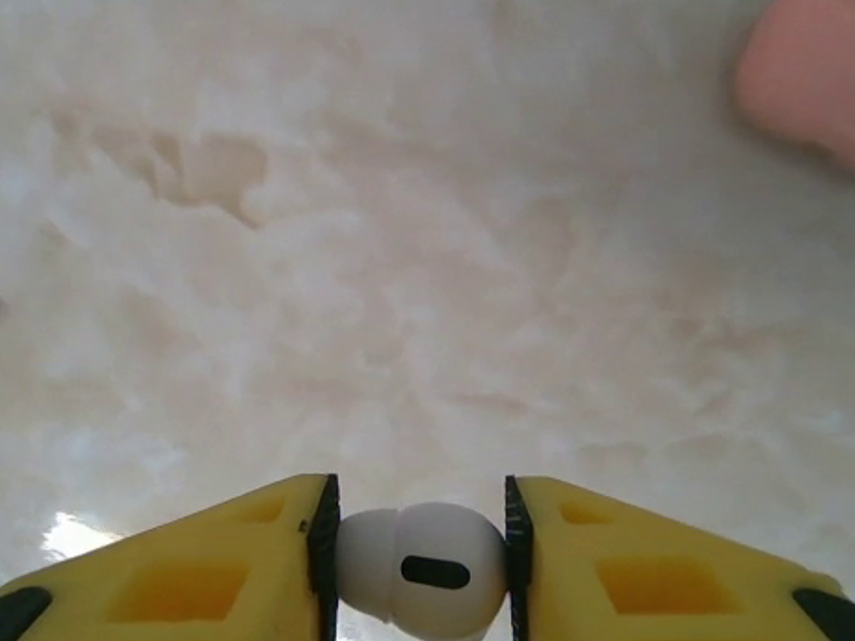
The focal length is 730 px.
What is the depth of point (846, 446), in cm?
20.7
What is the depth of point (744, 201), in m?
0.215
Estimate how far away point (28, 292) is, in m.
0.235
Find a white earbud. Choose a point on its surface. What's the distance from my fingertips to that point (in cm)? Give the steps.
Where the fingertips would meet: pixel (425, 512), depth ~ 9.3 cm
White earbud: pixel (422, 567), depth ~ 8.3 cm
Ahead = object depth - fingertip depth = 8.3 - 9.3 = -1.0 cm
Right of the fingertips ~ 0.0 cm
Down from the fingertips ~ 0.2 cm
Distance = sqrt(ahead**2 + right**2 + down**2) = sqrt((-1.0)**2 + 0.0**2 + 0.2**2) = 1.0 cm
